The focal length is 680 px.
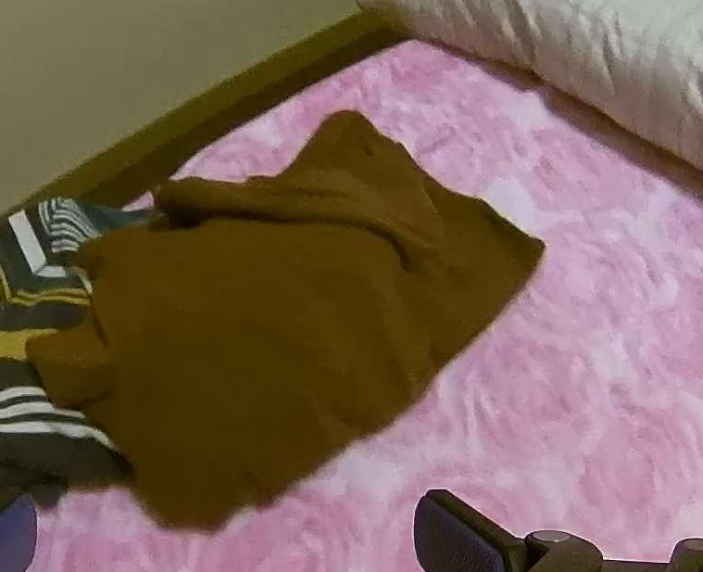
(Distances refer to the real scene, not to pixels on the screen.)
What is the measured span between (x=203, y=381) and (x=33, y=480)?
0.144 metres

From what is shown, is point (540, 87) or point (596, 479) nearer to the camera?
point (596, 479)

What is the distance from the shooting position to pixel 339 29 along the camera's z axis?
5.158 feet

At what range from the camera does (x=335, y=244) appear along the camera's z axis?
0.466 m

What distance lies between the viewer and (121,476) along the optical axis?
16.86 inches

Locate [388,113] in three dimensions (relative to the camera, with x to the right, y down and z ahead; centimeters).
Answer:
(4.1, -17.5, 69.8)

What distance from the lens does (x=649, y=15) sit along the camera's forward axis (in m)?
0.607

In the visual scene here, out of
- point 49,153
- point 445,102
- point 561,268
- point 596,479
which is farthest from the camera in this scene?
point 49,153

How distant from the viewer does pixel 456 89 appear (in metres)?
0.721

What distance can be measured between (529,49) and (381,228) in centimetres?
35.8

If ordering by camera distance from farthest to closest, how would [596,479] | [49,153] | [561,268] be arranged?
[49,153]
[561,268]
[596,479]

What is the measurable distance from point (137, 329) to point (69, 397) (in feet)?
0.204

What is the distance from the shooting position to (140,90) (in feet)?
4.480

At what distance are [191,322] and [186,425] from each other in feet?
0.216

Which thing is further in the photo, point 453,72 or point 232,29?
point 232,29

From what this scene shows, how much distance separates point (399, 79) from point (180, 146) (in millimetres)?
886

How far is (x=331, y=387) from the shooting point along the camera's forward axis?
1.371ft

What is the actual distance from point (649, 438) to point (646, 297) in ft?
0.437

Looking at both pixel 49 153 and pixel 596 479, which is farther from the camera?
pixel 49 153

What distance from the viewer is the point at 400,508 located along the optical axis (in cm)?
43.4

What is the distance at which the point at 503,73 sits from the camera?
74.1 cm

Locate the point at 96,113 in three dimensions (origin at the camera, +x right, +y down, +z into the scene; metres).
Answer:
(-0.509, -0.361, 1.334)

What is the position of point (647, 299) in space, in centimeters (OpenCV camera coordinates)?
(25.1, 0.8, 55.0)
